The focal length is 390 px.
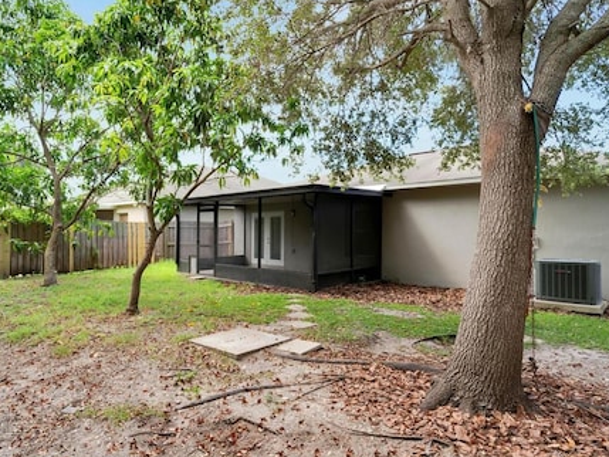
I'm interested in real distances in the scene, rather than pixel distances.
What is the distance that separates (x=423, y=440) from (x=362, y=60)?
4.69 meters

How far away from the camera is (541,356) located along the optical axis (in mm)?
4857

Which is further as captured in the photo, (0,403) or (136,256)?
(136,256)

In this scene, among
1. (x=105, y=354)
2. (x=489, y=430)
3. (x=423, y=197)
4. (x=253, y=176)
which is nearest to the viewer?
(x=489, y=430)

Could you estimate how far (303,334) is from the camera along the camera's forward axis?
18.0 ft

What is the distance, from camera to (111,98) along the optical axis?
4.89 m

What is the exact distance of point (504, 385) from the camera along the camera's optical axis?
9.96 feet

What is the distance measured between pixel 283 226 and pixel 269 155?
612 cm

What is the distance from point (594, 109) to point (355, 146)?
3.62 metres

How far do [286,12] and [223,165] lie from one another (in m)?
2.29

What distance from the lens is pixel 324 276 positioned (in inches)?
388

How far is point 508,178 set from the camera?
10.0 feet

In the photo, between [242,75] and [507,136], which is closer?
[507,136]

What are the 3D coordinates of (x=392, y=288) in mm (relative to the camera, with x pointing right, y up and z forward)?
(2218, -1550, 10144)

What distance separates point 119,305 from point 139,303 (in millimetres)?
420

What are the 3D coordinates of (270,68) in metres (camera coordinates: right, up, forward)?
(-0.43, 1.93, 4.74)

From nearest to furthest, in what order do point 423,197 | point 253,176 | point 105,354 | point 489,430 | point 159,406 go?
point 489,430
point 159,406
point 105,354
point 253,176
point 423,197

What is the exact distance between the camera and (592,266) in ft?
23.9

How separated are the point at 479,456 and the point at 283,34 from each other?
445cm

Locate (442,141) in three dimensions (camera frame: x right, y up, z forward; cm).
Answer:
(232, 148, 681)

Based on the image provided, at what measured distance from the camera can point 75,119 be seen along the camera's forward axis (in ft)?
30.9

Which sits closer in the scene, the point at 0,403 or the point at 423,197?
the point at 0,403

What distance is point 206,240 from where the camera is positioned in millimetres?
15131
